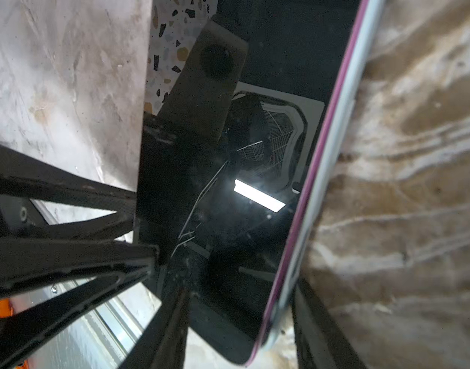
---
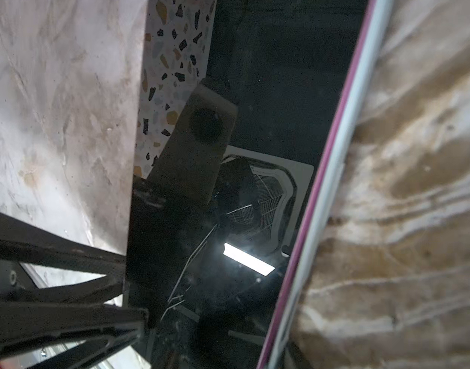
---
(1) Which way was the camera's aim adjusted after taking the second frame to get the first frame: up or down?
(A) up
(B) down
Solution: (B)
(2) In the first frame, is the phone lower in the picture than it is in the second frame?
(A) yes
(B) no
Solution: (B)
